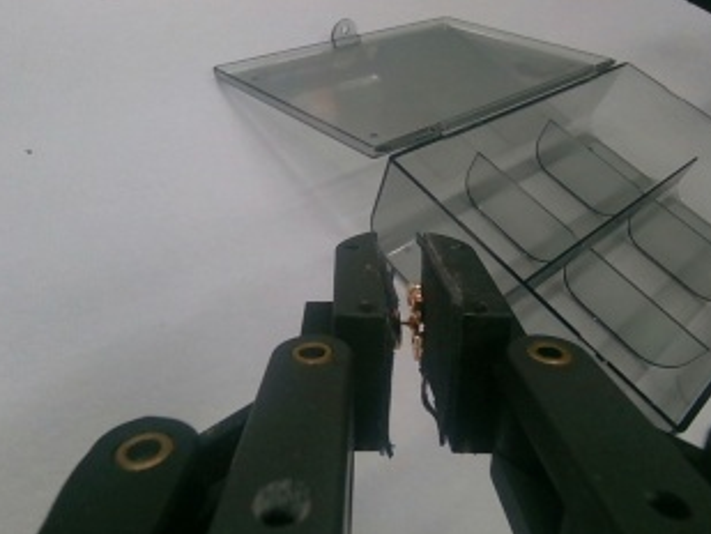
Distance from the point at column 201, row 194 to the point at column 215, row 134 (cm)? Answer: 4.0 cm
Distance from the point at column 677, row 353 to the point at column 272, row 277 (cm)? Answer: 17.2 cm
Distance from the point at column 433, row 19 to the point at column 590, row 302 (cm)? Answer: 24.0 cm
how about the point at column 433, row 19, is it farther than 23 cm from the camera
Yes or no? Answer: yes
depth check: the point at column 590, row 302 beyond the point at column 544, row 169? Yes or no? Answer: no
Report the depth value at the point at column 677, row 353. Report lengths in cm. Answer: 21.1 cm
